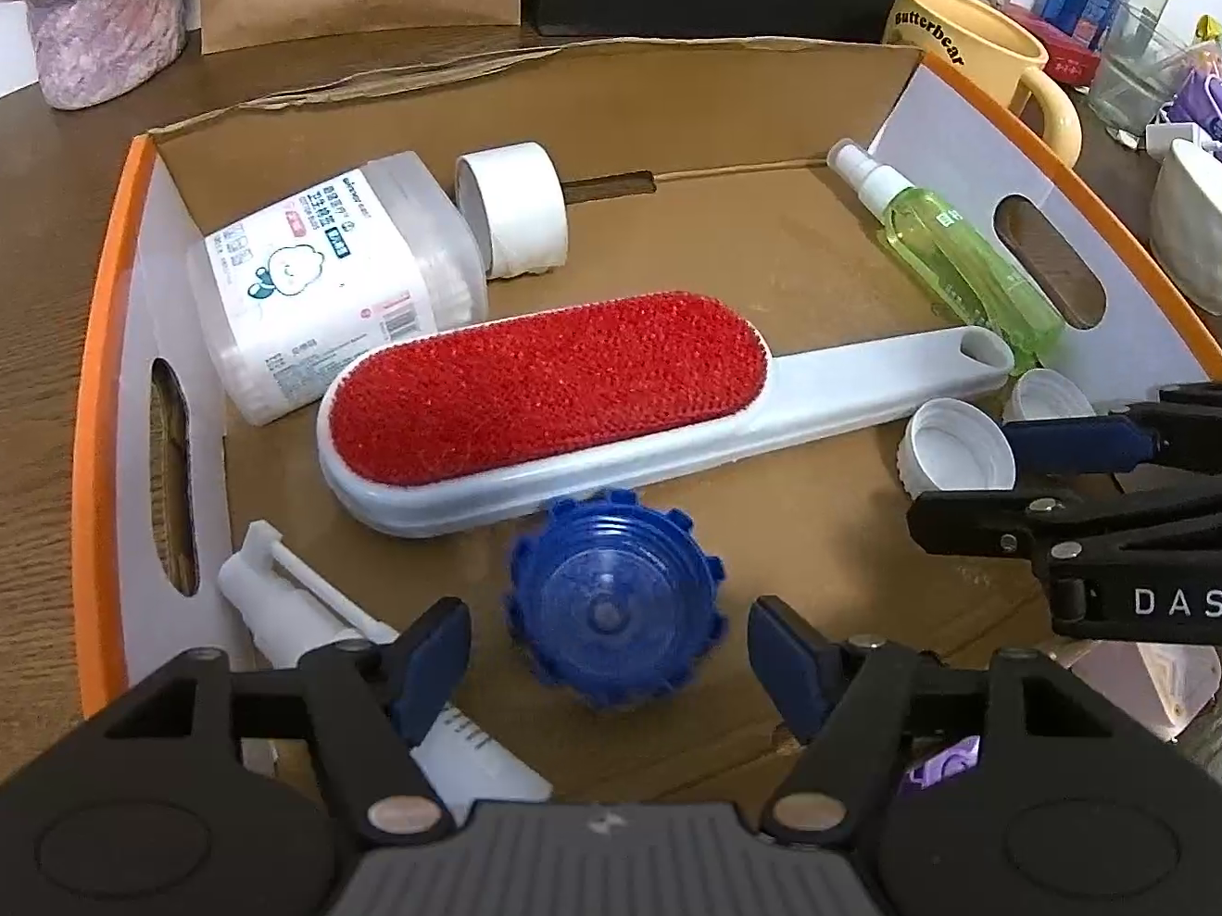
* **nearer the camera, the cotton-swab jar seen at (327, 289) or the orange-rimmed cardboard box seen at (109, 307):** orange-rimmed cardboard box
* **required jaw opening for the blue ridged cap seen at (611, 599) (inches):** 2
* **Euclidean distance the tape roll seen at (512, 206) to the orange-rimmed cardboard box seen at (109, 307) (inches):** 5
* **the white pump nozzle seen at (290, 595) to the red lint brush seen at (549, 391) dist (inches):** 3
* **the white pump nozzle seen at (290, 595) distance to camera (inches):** 6
